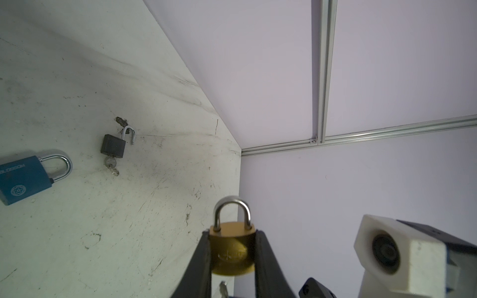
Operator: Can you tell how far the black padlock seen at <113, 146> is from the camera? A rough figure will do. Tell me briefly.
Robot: Close to 27 centimeters.
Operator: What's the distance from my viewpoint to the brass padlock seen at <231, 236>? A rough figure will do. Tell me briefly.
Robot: Depth: 9 centimeters.
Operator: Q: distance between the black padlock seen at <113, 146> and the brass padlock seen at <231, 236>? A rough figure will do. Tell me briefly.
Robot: Looks like 27 centimeters.
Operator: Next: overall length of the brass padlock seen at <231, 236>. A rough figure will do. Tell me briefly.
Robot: My estimate is 4 centimeters.
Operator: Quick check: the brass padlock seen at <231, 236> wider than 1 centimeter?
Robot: Yes.
